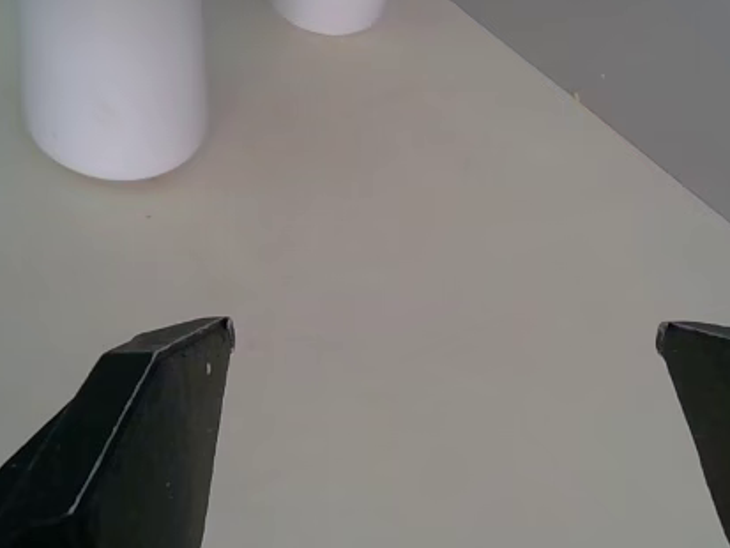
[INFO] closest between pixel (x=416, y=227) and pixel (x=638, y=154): pixel (x=416, y=227)
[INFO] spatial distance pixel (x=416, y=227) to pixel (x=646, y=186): 17.2 cm
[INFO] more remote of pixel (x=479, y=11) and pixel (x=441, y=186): pixel (x=479, y=11)
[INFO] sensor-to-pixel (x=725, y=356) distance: 8.5 cm
